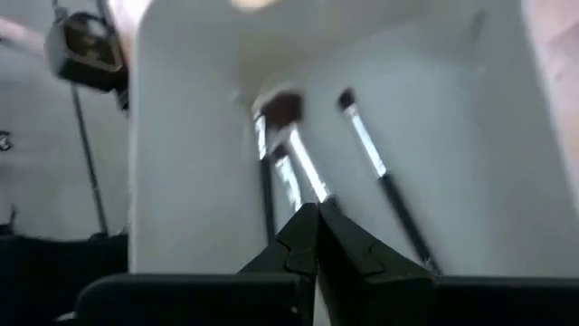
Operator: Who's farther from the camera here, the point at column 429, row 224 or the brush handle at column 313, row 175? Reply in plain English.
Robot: I think the brush handle at column 313, row 175.
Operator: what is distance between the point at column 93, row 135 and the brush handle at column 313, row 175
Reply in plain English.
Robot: 2.167 meters
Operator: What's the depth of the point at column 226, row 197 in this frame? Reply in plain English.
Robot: 0.161 meters or so.
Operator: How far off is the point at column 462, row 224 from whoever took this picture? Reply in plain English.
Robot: The depth is 0.127 meters.
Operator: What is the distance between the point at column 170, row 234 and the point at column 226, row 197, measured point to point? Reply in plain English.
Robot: approx 0.039 meters
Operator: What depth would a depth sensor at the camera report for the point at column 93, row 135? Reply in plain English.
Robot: It's about 1.896 meters away.
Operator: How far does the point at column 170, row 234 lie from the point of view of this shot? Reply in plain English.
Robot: The point at column 170, row 234 sits about 0.129 meters away.
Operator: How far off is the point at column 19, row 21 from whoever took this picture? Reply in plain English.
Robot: Around 2.735 meters.
